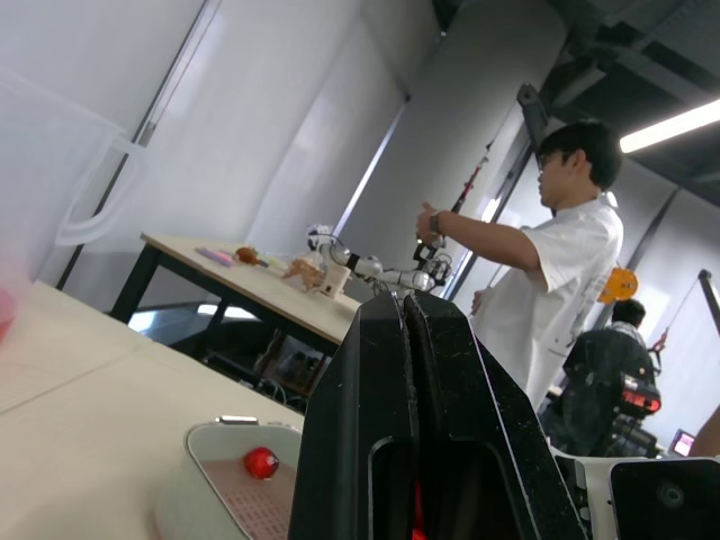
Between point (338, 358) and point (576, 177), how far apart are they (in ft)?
4.088

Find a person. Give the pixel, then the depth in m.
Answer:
(545, 281), 1.057 m

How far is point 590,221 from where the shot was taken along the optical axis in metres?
1.100

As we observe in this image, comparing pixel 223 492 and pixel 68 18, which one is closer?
pixel 223 492

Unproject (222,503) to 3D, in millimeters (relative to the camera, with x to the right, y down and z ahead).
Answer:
(-89, 150, 281)

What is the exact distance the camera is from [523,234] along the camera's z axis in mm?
1070

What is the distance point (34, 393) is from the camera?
41.3cm

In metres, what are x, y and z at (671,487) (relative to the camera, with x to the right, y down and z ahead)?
(0.111, 0.078, 0.157)

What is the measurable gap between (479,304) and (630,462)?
1089mm

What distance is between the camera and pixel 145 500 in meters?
0.348

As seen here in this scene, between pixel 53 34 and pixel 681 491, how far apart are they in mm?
1137

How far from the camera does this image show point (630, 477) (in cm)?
16.3

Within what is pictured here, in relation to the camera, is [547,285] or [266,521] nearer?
[266,521]

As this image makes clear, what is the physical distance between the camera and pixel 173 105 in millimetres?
1251

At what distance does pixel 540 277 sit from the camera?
1.066 metres

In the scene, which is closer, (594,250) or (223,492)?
(223,492)

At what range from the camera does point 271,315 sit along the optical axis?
4.242 ft

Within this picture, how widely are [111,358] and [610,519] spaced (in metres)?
0.555
